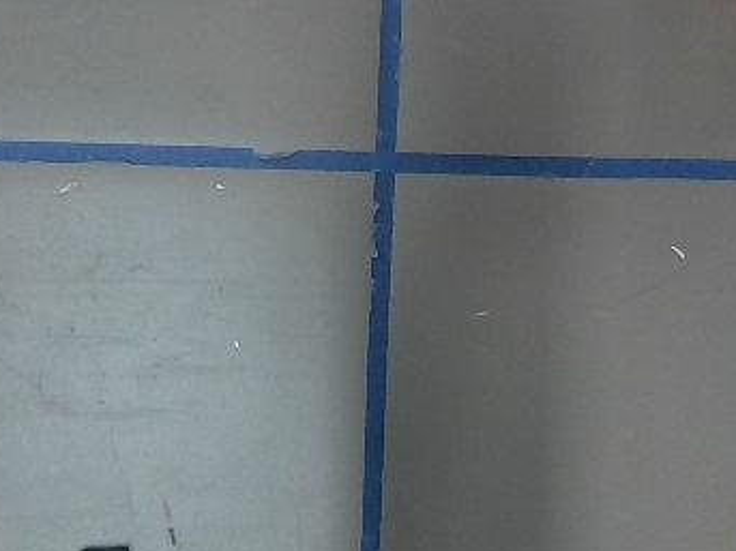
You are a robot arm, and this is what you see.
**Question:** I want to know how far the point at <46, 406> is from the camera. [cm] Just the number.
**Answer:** 49.3

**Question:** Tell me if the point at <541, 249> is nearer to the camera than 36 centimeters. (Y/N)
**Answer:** N

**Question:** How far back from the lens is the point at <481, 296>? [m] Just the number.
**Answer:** 0.495

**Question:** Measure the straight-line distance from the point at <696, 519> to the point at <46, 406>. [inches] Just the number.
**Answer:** 13.3

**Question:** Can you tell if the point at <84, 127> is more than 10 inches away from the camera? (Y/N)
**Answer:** Y

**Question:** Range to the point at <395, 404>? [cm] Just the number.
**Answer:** 50.1

